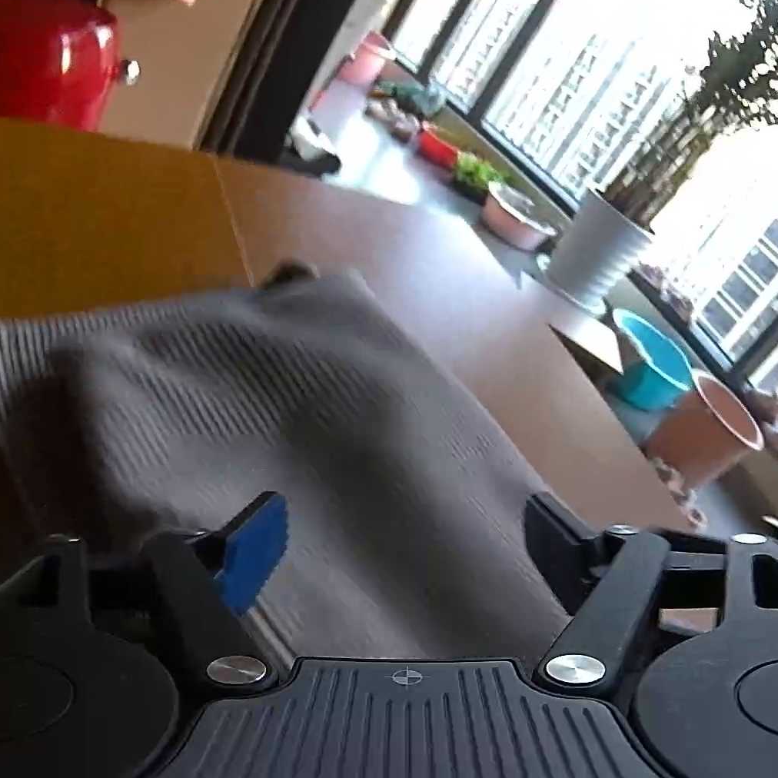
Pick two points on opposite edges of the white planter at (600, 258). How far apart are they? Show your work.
True size ≈ 26.0 cm
Edges: (564, 233), (623, 275)
Size in pixels = √((623 - 564)² + (275 - 233)²) = 72 px
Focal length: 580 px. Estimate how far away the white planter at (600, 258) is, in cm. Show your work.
Distance = focal length · true size / size in pixels = 580 · 26.0 / 72 = 209.4 cm
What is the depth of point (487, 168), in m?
2.58
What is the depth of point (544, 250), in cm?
235.8
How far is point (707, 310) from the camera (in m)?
2.00
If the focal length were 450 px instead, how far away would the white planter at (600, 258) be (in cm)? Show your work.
Distance = focal length · true size / size in pixels = 450 · 26.0 / 72 = 162.5 cm
